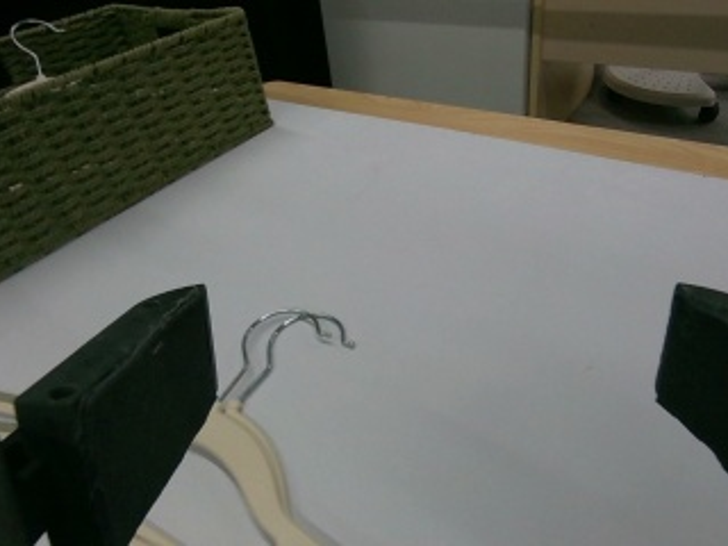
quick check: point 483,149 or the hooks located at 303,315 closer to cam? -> hooks located at 303,315
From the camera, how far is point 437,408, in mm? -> 251
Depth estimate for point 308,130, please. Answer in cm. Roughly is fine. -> 54
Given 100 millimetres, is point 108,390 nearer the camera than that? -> Yes.
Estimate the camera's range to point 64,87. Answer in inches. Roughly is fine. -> 16
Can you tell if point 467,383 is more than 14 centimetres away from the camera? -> Yes.
